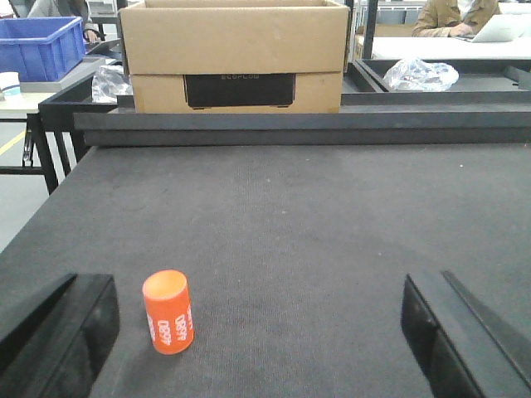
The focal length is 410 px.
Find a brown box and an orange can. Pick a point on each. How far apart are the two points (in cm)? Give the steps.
Brown box: at (203, 55), depth ≈ 85.8 cm
Orange can: at (164, 290), depth ≈ 41.9 cm
Gap across the image ≈ 37.5 cm
Depth gap = 85.8 − 41.9 = 43.9 cm
Straight-line distance = √(gap across the image² + depth gap²) = √(37.5² + 43.9²) = 57.7 cm
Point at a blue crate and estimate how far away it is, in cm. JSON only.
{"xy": [41, 49], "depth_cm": 138.9}
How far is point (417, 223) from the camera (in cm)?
66.6
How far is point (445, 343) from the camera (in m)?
0.08
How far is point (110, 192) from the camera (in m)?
0.76
